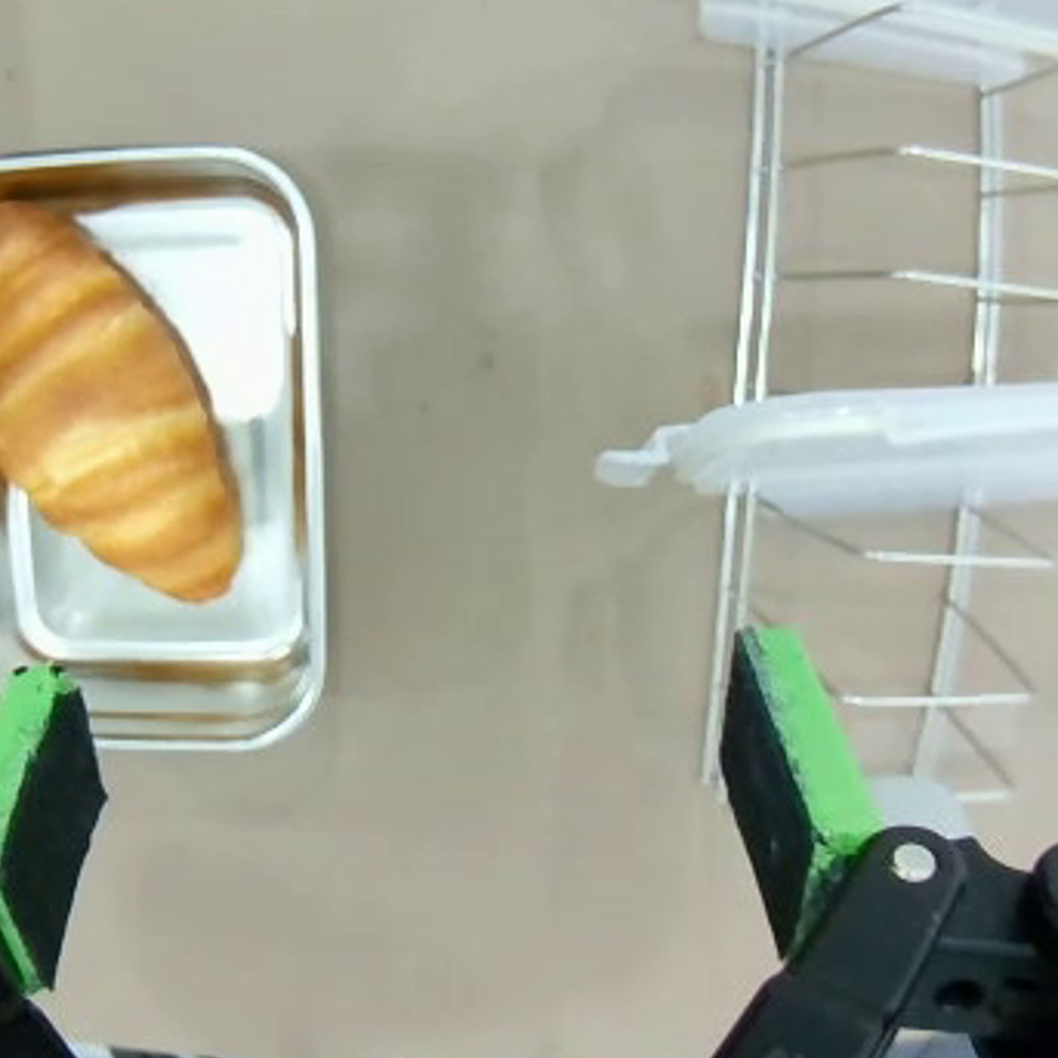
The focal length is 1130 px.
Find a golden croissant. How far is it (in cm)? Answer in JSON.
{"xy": [97, 411], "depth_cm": 33.5}
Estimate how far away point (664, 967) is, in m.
0.41
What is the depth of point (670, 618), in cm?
39.2
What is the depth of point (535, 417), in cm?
38.2
